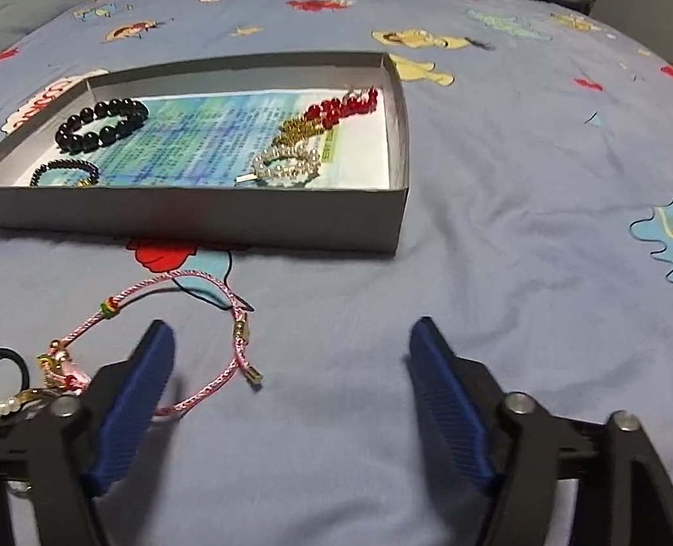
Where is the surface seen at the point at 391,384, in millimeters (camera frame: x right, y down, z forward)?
(19, 38, 131)

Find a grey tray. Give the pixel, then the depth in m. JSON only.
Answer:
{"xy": [190, 223], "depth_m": 0.176}

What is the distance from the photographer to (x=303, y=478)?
0.107 metres

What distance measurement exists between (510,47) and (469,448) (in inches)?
21.06

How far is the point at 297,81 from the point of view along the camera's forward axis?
0.991 ft

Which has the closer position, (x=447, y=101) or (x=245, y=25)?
(x=447, y=101)

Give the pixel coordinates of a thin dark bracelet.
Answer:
(66, 173)

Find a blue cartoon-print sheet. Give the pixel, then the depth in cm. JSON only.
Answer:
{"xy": [520, 191], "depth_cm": 21.4}

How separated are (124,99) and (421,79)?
27.5 cm

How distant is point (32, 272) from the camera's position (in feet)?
0.558

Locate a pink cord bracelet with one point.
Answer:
(177,339)

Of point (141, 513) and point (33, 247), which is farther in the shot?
point (33, 247)

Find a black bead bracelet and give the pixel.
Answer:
(103,124)

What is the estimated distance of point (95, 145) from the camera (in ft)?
0.846

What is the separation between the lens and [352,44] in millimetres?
418

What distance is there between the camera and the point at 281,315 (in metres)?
0.154

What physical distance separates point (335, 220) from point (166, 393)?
97 millimetres

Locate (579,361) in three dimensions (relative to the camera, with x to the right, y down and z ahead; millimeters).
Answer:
(98, 38, 136)

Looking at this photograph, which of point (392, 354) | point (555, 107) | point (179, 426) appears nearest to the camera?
point (179, 426)

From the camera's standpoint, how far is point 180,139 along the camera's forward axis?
0.261m

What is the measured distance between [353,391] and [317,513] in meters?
0.043

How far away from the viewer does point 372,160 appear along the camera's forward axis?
233 mm
